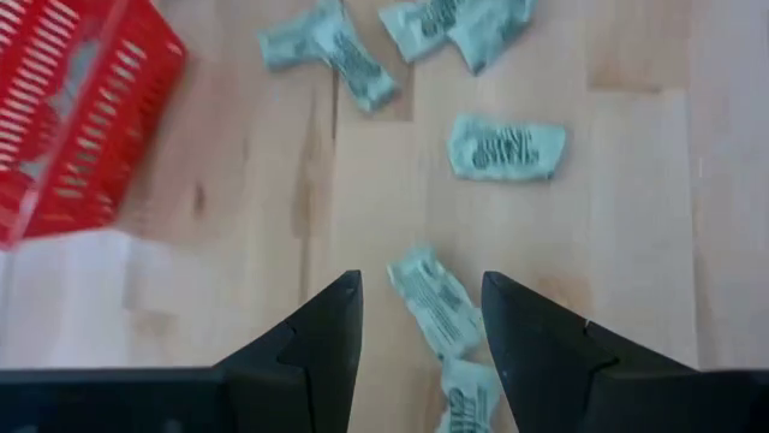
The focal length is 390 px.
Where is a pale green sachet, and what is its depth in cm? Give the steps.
Position in the image: (498, 152)
Endpoints: (448, 144), (560, 158)
Apparent size = sqrt((560 - 448)^2 + (158 - 144)^2) = 113 px
Actual size ≈ 5.4 cm
Distance from the camera = focal length * actual size / apparent size = 390 * 5.4 / 113 = 18.6 cm
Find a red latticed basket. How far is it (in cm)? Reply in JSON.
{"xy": [84, 155], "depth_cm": 20.1}
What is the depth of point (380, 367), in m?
0.197
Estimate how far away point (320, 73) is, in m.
0.223
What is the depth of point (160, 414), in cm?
3.6
